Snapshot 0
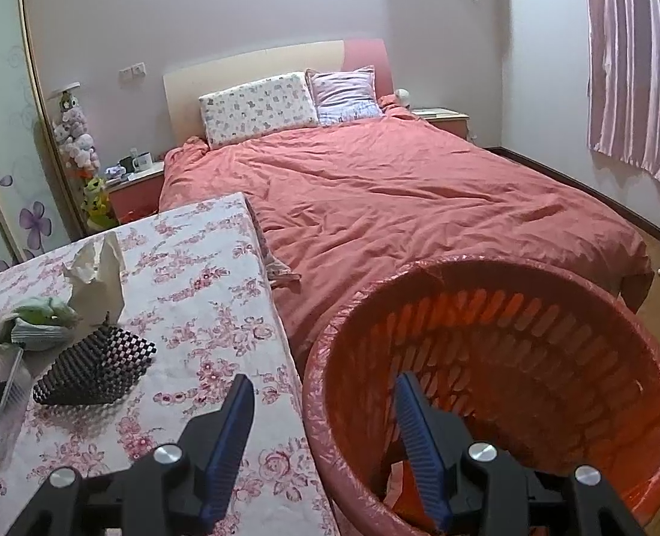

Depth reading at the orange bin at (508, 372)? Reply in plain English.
From where the picture was taken, the orange bin at (508, 372) is about 1.2 feet away.
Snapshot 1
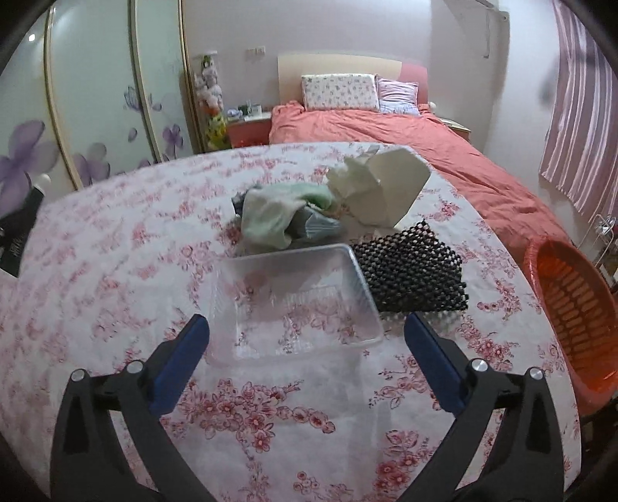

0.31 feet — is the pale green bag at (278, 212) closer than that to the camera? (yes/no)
no
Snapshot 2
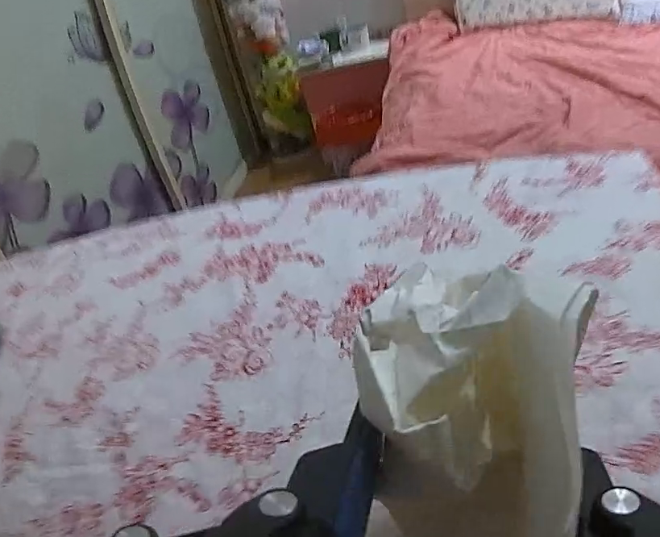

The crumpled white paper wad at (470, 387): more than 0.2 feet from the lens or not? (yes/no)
yes
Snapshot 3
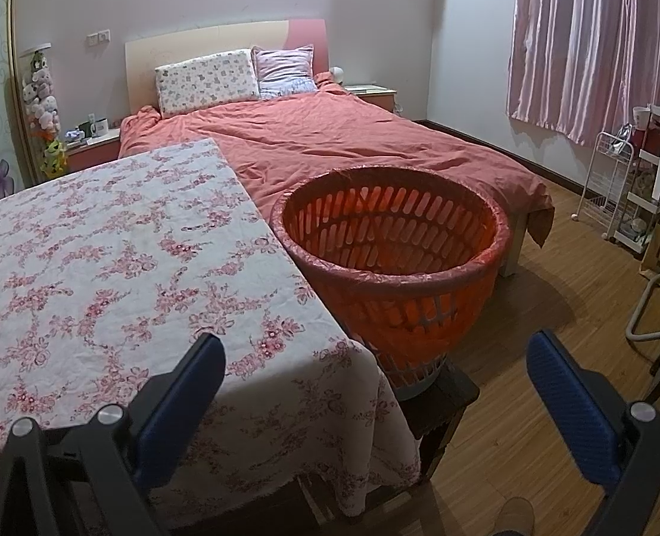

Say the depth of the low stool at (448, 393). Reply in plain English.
The z-distance from the camera to the low stool at (448, 393) is 1.7 feet.
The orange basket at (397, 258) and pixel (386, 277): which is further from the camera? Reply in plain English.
Of the pair the orange basket at (397, 258) and pixel (386, 277), the one farther out is the orange basket at (397, 258).
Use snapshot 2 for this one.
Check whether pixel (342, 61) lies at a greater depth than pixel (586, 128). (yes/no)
yes
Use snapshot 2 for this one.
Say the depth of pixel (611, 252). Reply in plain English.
The distance between the camera and pixel (611, 252) comes out to 0.8 feet.
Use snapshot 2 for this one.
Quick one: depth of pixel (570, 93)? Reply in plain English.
Pixel (570, 93) is at a depth of 3.5 feet.
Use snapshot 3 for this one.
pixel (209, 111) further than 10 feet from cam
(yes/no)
no
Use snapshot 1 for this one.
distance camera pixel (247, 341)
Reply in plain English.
The camera sees pixel (247, 341) at a depth of 0.5 feet.
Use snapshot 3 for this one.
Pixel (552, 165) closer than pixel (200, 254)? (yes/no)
no
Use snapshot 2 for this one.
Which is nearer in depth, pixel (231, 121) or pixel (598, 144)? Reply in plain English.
Of pixel (231, 121) and pixel (598, 144), the camera is closer to pixel (598, 144).
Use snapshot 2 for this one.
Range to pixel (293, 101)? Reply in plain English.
The range from the camera to pixel (293, 101) is 7.3 feet.
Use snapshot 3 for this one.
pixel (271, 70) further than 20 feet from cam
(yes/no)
no
